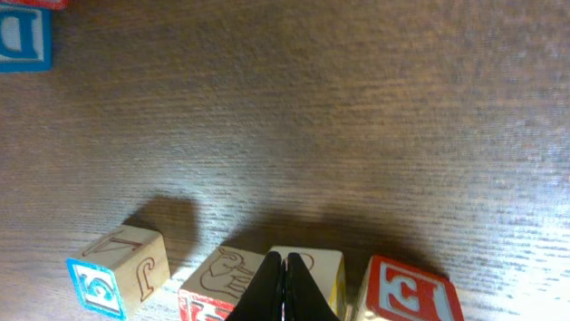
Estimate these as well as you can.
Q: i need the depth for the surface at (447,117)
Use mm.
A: 91 mm
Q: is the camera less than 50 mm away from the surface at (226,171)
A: Nope
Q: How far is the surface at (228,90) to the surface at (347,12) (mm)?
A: 50 mm
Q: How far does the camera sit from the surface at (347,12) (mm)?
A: 91 mm
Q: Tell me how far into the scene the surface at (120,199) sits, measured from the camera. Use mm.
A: 153 mm
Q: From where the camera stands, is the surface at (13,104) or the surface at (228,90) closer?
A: The surface at (228,90)
